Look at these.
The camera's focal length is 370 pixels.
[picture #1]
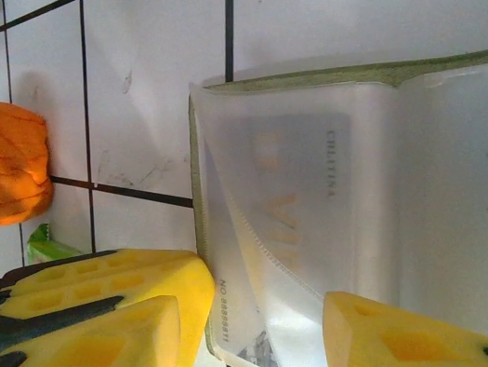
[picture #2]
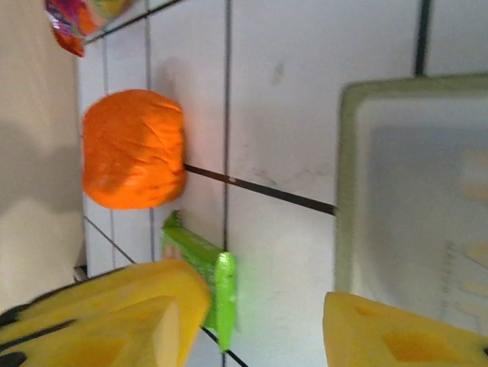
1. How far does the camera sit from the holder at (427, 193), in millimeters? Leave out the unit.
110
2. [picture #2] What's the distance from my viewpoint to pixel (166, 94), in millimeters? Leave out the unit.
242
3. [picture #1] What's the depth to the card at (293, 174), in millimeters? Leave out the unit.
108
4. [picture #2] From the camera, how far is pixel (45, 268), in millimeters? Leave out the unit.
513
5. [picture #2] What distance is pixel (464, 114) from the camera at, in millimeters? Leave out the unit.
100
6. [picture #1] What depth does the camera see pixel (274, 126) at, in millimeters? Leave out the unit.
112
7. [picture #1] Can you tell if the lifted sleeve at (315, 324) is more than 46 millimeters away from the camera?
yes
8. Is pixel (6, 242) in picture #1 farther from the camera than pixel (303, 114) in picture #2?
yes
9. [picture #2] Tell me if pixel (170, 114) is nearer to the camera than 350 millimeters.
yes
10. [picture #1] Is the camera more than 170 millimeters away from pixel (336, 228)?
no
